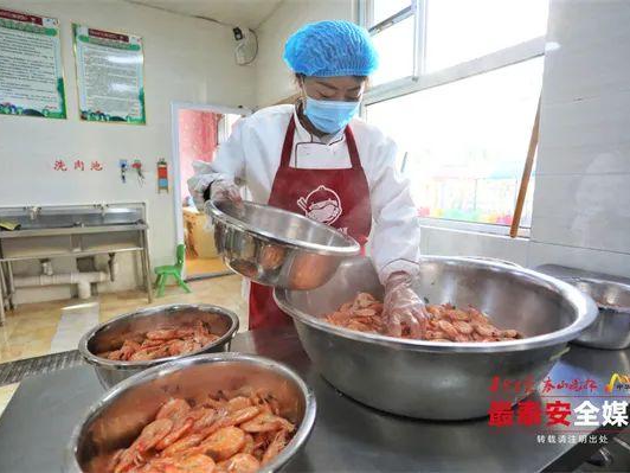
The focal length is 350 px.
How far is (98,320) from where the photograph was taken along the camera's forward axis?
11.9 feet

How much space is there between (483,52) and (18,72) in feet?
15.1

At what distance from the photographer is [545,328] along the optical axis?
88 centimetres

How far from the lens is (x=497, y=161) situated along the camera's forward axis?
233 cm

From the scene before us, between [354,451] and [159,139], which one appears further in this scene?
[159,139]

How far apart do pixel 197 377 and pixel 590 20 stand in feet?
7.17

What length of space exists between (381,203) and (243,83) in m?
4.60

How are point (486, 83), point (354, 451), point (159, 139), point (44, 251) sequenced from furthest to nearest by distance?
point (159, 139) > point (44, 251) > point (486, 83) > point (354, 451)

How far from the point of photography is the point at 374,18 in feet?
10.6

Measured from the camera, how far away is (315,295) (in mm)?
1095

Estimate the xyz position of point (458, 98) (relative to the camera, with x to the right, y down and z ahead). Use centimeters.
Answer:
(109, -104, 258)

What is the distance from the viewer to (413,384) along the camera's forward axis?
62 cm

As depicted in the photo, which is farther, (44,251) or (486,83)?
(44,251)

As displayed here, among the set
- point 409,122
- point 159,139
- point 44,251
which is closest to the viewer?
point 409,122

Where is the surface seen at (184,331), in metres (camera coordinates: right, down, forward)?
(-0.36, 0.26, 0.97)

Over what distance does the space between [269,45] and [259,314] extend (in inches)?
178

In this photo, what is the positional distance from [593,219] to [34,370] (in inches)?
145

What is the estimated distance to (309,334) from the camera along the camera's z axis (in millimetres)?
728

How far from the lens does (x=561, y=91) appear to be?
5.61 feet

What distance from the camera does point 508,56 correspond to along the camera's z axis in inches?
83.4

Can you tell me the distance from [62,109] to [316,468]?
489cm

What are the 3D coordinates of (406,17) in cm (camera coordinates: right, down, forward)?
(77, -182, 287)

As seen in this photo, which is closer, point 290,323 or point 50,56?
point 290,323
